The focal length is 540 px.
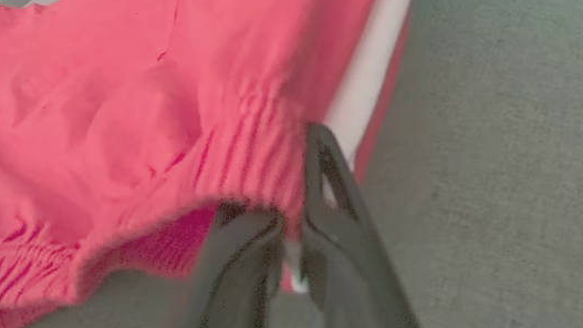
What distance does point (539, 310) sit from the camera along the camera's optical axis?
0.622 ft

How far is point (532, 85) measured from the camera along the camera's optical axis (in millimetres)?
253

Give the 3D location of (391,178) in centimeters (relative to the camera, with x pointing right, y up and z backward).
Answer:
(4.1, -0.6, -22.9)

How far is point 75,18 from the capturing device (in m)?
0.322

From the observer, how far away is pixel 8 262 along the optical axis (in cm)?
17.7

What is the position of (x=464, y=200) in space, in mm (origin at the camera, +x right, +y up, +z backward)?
(69, -14, -219)

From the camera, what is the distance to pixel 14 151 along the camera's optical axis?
22.8cm

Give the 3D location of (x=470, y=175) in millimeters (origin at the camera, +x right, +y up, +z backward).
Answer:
(74, -4, -225)

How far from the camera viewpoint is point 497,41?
0.897 ft

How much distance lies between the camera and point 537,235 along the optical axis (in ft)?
0.677

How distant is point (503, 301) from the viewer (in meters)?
0.192

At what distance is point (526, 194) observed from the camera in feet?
0.713
